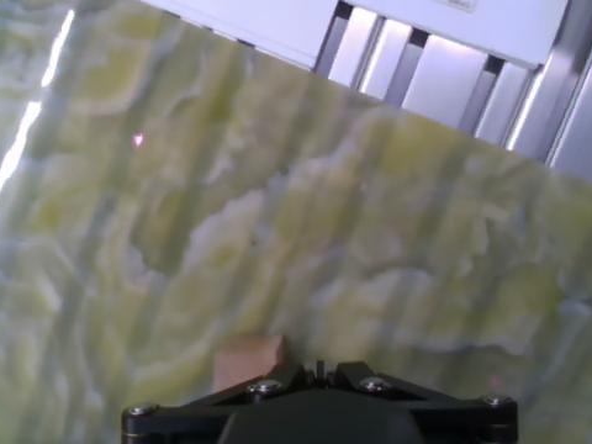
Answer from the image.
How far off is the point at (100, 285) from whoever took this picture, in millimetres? 299 mm
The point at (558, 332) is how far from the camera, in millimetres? 277 mm
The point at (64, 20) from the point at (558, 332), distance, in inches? 11.6 in
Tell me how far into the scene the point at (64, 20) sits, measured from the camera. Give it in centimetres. 28.7 cm
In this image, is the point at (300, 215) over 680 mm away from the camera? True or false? false
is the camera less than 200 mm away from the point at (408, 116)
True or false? false
